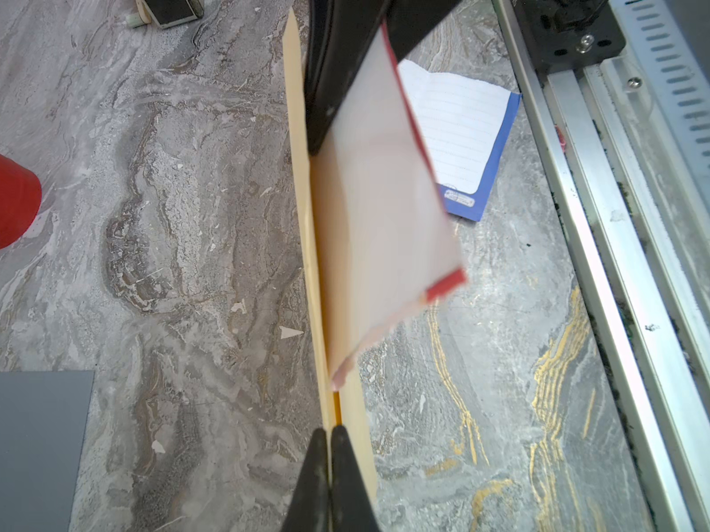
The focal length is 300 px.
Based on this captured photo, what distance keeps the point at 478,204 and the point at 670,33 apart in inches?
8.71

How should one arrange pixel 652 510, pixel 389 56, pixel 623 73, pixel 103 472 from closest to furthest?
pixel 389 56, pixel 652 510, pixel 103 472, pixel 623 73

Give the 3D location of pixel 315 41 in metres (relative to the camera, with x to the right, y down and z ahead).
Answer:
(-0.011, -0.056, 0.080)

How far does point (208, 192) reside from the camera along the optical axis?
27.3cm

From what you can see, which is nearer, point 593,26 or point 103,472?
point 103,472

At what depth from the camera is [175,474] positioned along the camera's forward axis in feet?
0.690

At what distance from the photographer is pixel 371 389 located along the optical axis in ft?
0.714

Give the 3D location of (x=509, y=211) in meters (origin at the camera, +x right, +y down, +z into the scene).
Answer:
(0.121, -0.040, 0.247)

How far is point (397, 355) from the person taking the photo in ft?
0.731

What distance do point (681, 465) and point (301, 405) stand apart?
24.0 centimetres

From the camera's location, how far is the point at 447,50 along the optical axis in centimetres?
29.5

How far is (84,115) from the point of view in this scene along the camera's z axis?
312mm

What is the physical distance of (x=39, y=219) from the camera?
0.280 meters

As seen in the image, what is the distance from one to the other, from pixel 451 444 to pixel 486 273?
117mm

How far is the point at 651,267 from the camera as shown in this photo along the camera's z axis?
228mm

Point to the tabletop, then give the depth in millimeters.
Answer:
(191, 230), 264 millimeters

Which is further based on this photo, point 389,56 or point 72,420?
point 72,420

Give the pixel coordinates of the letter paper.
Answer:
(376, 206)

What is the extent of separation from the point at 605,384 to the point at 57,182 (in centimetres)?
50.7
